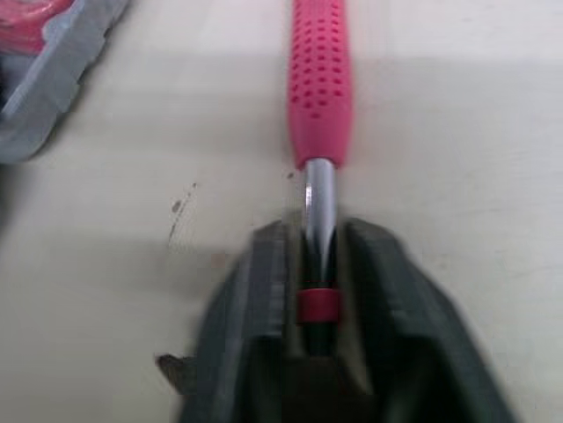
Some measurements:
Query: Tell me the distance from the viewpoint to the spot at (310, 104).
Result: approximately 4.3 inches
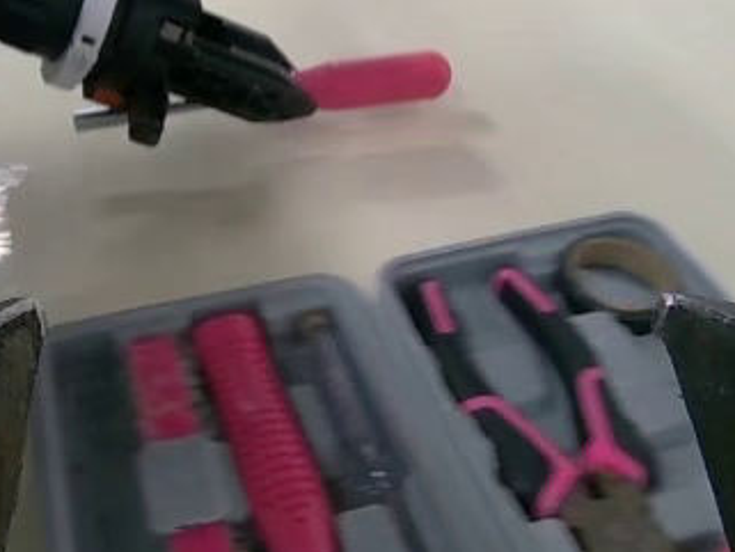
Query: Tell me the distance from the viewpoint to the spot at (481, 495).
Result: approximately 10.5 inches
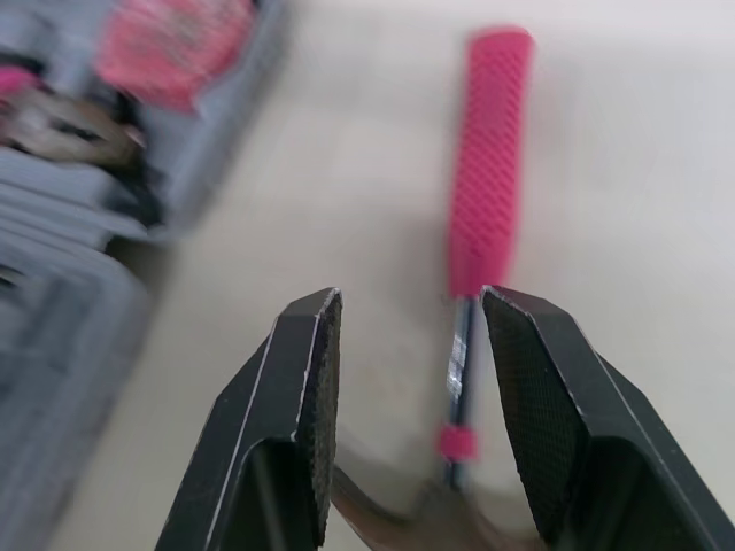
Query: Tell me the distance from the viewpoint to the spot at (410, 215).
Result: approximately 5.9 inches
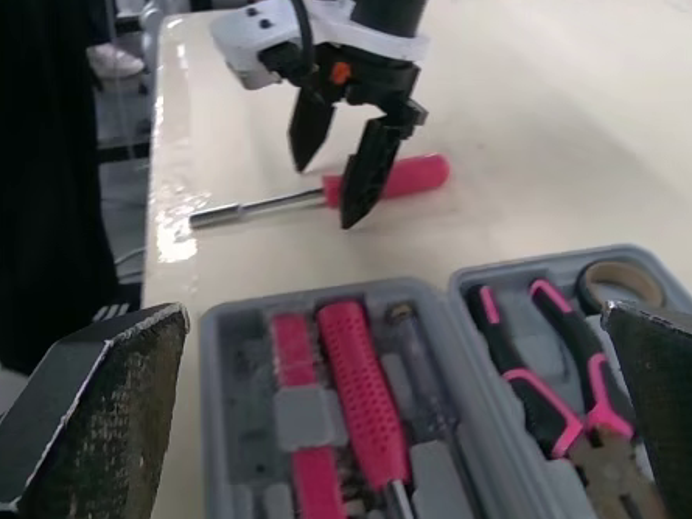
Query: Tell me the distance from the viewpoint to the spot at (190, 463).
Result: approximately 10.3 inches
